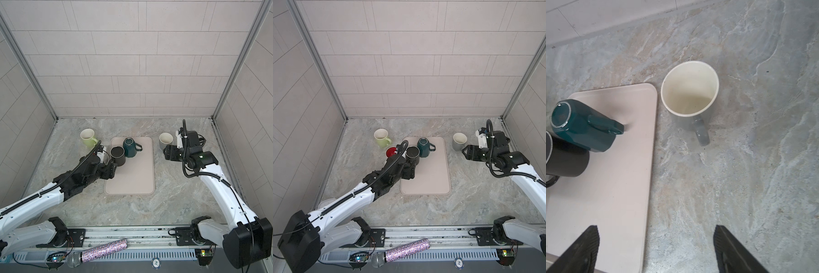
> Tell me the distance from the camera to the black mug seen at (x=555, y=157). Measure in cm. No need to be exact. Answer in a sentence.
The black mug seen at (x=555, y=157) sits 26 cm from the camera.
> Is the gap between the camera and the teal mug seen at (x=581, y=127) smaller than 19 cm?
nope
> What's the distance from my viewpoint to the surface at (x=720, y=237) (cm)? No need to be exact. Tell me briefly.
The camera depth at the surface at (x=720, y=237) is 9 cm.
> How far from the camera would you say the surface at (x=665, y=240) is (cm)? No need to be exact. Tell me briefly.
The surface at (x=665, y=240) is at a depth of 27 cm.
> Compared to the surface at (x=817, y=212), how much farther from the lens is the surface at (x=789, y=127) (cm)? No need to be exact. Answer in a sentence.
The front-to-back separation from the surface at (x=817, y=212) back to the surface at (x=789, y=127) is 4 cm.
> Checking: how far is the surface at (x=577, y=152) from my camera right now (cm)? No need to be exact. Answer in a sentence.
The surface at (x=577, y=152) appears at a camera distance of 30 cm.
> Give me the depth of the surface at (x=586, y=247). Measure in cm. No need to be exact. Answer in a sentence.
The estimated depth of the surface at (x=586, y=247) from the camera is 7 cm.
